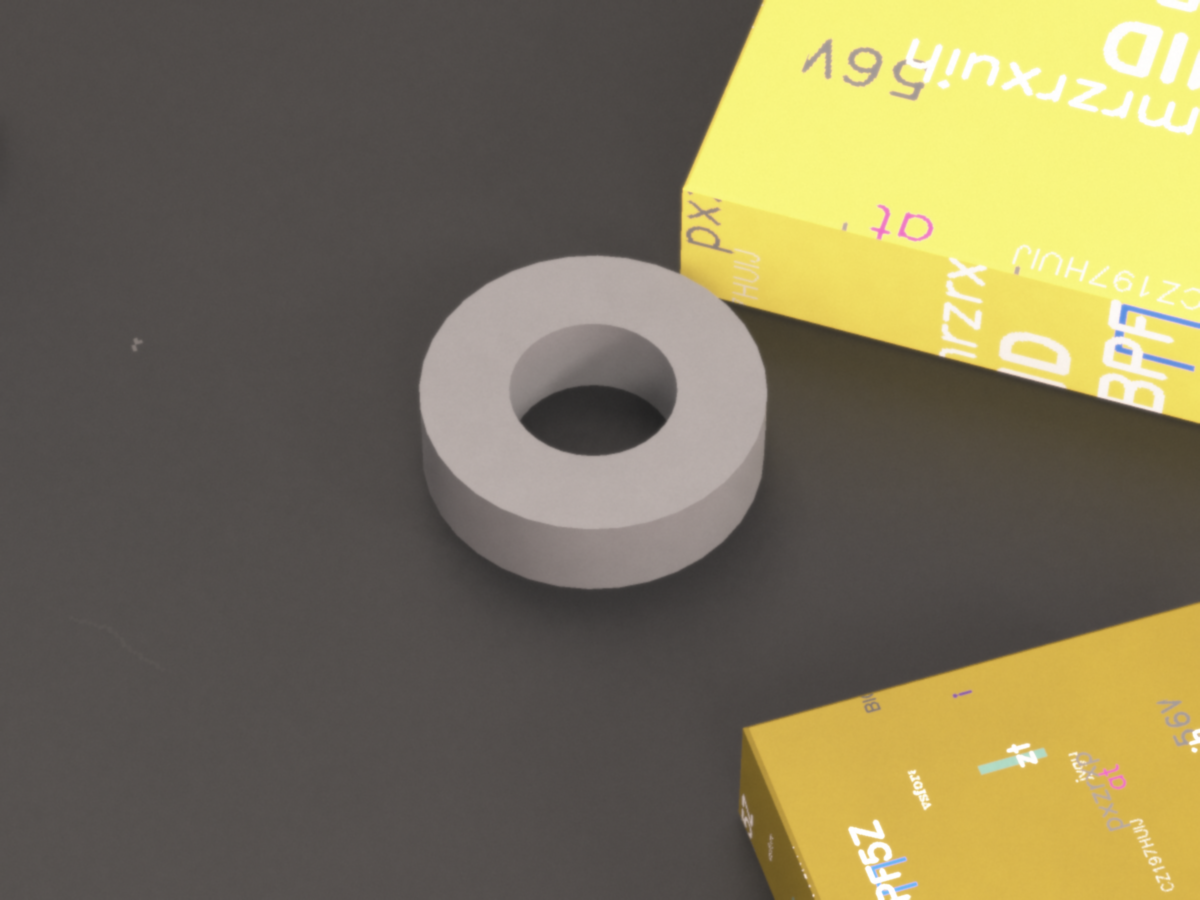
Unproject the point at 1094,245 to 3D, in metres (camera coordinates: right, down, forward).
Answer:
(0.095, -0.039, 0.834)

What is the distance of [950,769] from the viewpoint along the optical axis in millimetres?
765

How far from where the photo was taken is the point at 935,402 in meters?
0.851

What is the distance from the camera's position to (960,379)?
2.804 feet

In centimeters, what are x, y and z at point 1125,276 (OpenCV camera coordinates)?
(10.0, -3.3, 83.0)

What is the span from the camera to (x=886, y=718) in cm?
77.1

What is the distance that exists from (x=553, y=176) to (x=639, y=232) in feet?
0.075

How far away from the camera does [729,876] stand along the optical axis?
785 mm

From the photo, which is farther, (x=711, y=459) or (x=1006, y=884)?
(x=711, y=459)

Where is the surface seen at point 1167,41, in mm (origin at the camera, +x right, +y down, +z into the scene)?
(113, -81, 866)

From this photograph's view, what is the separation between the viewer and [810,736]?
76.9 centimetres

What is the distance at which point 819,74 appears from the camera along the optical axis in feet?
2.824

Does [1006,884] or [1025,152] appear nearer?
[1006,884]

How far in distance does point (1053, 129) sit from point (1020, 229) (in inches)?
1.05

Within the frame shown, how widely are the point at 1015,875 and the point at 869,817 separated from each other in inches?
1.08

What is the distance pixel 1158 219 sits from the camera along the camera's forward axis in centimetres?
83.8

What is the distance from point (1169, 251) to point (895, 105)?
6.3 centimetres

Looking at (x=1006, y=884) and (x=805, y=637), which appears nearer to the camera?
(x=1006, y=884)

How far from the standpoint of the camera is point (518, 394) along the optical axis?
2.759 feet

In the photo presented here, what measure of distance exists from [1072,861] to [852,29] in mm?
195

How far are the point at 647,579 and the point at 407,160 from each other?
0.381 ft
